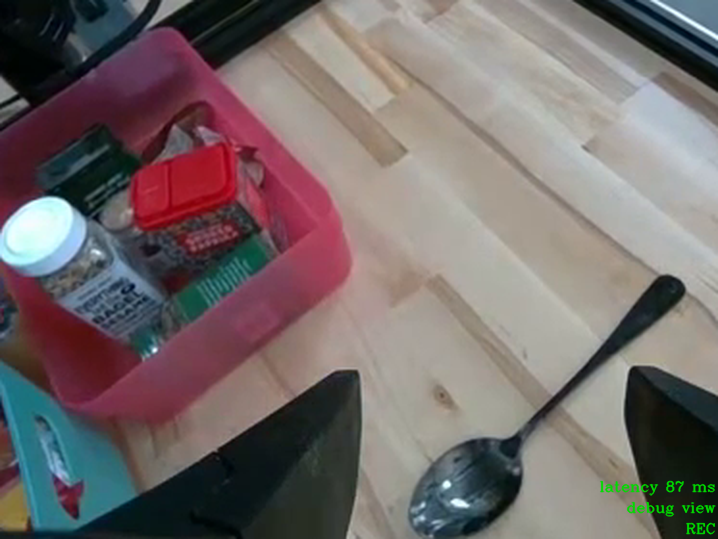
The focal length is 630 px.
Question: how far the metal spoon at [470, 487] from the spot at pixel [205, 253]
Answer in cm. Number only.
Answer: 22.1

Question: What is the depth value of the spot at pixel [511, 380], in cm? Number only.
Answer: 35.5

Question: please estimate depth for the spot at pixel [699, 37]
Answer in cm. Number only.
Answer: 42.2

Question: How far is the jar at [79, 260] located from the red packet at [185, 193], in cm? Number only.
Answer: 6.9

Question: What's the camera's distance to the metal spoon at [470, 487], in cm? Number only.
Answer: 31.6

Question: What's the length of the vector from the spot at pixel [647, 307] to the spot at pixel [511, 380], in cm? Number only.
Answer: 9.1

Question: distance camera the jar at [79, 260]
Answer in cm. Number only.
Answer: 37.6

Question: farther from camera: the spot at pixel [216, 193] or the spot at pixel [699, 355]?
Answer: spot at pixel [216, 193]

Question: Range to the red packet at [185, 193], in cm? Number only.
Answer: 38.8

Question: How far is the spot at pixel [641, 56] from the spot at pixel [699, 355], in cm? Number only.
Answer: 23.5

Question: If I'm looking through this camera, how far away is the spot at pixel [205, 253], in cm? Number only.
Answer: 41.8

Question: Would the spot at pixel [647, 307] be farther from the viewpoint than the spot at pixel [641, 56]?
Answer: no

